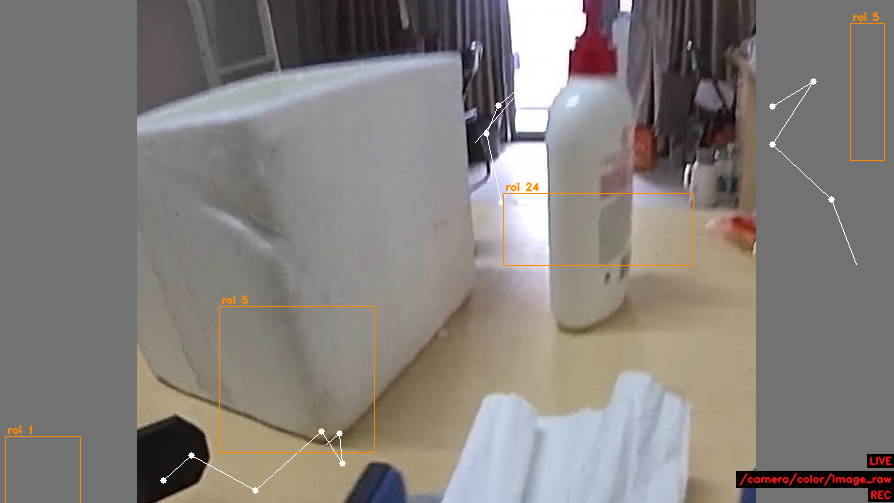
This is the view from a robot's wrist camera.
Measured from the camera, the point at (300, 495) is 0.236m away.
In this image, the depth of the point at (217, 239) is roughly 0.234m.
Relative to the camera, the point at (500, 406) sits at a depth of 0.207m.
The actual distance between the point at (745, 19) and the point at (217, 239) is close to 3.579m.
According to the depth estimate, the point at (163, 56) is 2.757m from the camera.
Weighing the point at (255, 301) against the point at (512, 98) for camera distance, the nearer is the point at (255, 301).
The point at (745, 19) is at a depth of 2.912m.
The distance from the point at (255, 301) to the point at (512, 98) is 3.774m.
